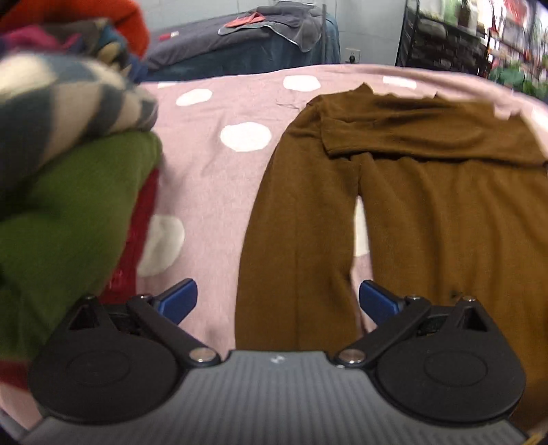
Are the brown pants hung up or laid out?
They are laid out flat.
Do you think the pink dotted sheet at <212, 164> or the spot at <446, 40> is closer to the camera?
pink dotted sheet
How far back is the spot at <238, 38> relative to the spot at <195, 210>, as seen by the camera, in centimetres? Leave out the unit.
43.9
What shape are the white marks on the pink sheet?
They are round dots.
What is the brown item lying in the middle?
A pair of pants
